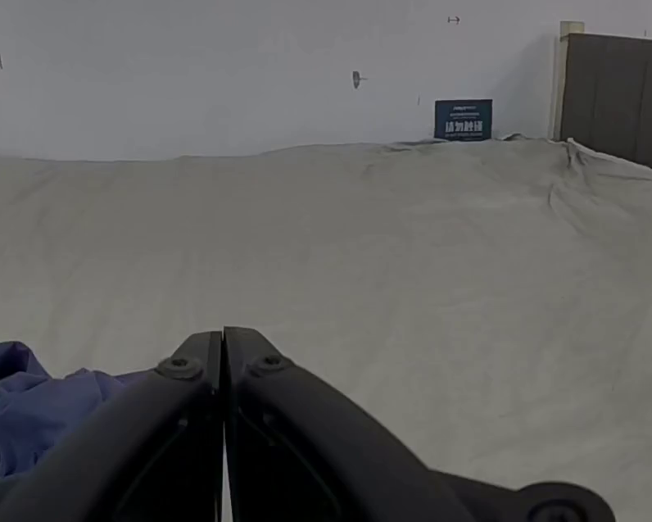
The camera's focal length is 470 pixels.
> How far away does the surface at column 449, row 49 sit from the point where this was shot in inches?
~44.6 in
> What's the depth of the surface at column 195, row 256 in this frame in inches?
~25.2 in
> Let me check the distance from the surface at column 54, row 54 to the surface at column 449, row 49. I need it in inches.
~41.7 in
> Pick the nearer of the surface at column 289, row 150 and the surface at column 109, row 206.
the surface at column 109, row 206
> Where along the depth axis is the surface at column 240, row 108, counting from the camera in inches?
~44.0 in
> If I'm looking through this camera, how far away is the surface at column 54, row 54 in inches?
~38.2 in
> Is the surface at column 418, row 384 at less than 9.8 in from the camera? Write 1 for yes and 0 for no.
0
